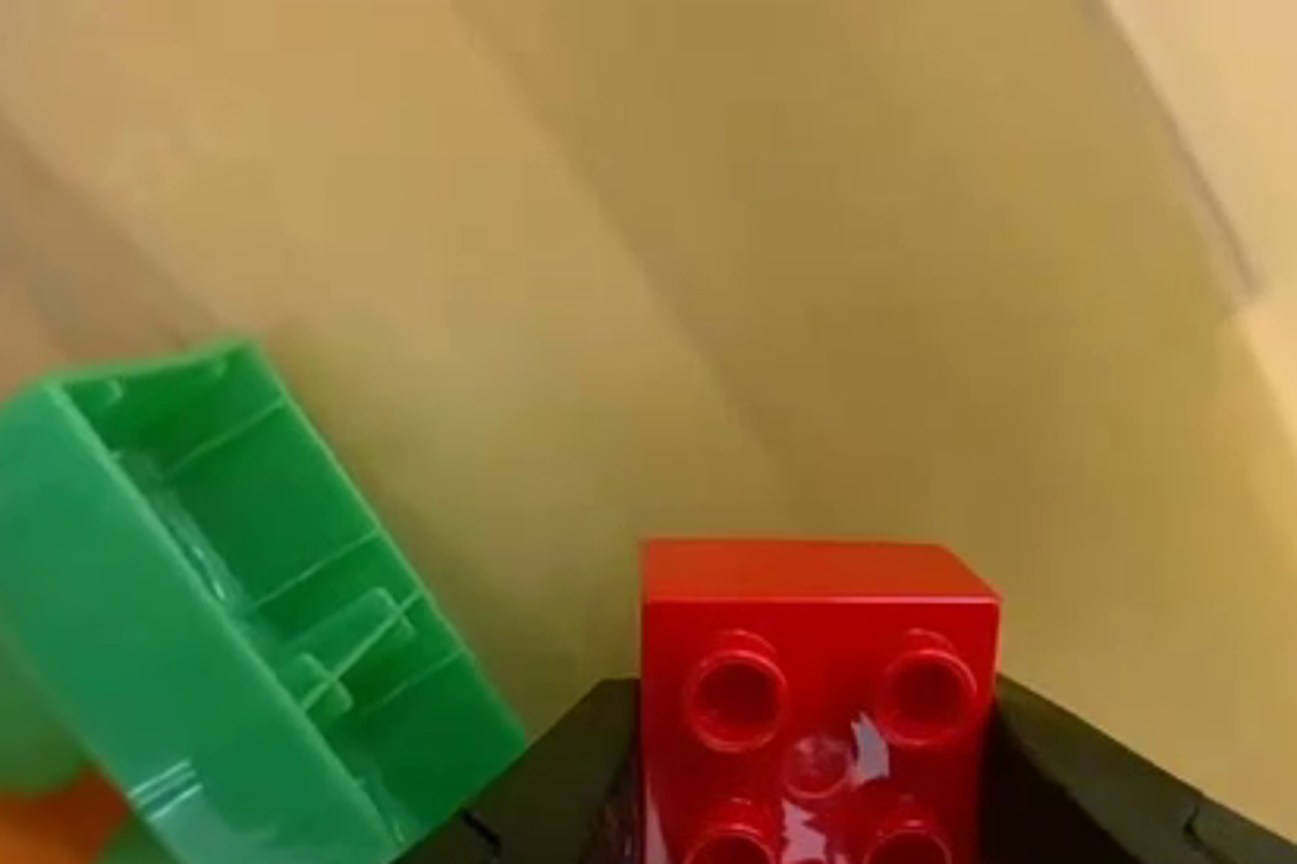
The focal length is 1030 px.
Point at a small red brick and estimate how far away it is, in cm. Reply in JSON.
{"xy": [818, 730], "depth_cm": 9.2}
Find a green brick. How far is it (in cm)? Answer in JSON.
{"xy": [196, 633], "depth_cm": 8.4}
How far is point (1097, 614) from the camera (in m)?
0.12
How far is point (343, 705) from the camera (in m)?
0.09
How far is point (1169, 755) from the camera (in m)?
0.13
